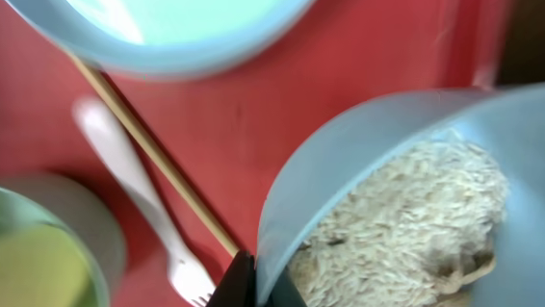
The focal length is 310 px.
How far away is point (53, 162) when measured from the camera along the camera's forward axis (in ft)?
0.660

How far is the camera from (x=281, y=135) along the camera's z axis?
7.31 inches

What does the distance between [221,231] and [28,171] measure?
0.140 m

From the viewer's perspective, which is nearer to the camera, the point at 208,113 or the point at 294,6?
the point at 294,6

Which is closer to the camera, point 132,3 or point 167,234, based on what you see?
point 132,3

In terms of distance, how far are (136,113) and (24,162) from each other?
9.2cm

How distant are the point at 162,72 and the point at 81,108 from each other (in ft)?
0.198

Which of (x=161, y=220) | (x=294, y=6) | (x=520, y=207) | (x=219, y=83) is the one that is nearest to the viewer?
(x=520, y=207)

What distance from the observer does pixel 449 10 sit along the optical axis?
6.36 inches

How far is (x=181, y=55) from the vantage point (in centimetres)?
17.2

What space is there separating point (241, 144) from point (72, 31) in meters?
0.115

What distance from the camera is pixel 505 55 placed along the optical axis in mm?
167

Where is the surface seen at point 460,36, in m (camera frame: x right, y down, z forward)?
(0.097, -0.061, 0.165)

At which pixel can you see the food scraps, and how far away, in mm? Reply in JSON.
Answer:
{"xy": [395, 228], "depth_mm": 120}

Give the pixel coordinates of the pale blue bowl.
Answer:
(384, 152)

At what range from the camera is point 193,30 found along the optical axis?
6.65 inches

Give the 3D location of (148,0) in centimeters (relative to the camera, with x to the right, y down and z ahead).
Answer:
(-6.8, -8.4, 16.6)

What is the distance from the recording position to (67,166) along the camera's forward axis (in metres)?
0.201

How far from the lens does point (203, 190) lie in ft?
0.652
